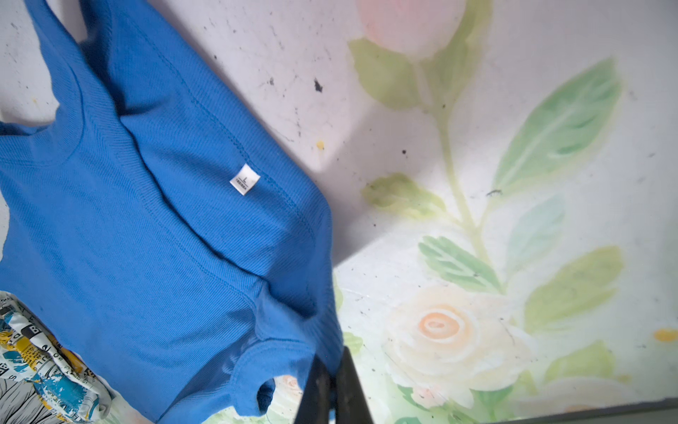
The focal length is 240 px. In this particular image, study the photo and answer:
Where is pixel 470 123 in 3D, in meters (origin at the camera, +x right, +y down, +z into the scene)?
(0.060, -0.041, 0.104)

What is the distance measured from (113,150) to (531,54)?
0.775 feet

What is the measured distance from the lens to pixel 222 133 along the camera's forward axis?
0.139m

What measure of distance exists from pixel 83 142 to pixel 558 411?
1.205ft

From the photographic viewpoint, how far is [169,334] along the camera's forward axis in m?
0.250

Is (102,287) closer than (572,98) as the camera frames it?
No

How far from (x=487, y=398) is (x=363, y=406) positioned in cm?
16.3

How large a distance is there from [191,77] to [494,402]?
275mm

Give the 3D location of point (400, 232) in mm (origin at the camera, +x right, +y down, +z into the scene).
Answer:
(38, 5, 134)

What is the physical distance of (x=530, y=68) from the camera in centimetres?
9.1

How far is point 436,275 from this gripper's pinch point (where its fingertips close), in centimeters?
7.7

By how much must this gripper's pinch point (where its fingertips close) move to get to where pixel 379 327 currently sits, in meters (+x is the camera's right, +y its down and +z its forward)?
(0.033, 0.017, 0.072)

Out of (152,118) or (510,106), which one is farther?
(152,118)

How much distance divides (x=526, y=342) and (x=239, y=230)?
0.186 meters

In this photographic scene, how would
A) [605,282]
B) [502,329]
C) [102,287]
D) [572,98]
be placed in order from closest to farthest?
[572,98]
[605,282]
[502,329]
[102,287]

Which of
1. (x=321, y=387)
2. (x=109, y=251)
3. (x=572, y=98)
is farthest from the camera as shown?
(x=109, y=251)

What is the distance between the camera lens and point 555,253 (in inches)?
4.46

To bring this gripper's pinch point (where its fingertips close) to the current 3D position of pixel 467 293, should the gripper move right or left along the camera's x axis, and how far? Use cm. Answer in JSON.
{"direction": "right", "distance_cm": 7.7}

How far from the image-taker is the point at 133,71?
14.2cm

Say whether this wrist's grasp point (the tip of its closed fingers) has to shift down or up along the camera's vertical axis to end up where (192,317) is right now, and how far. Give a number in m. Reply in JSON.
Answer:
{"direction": "down", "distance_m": 0.031}

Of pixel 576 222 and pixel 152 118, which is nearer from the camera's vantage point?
pixel 576 222

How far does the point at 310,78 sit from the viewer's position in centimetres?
11.7

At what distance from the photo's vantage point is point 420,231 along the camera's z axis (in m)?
0.130

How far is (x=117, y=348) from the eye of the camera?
1.054 ft

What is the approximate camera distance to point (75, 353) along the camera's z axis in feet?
1.327

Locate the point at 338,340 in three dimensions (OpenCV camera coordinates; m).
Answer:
(0.002, 0.042, 0.091)

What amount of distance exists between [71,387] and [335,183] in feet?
1.898
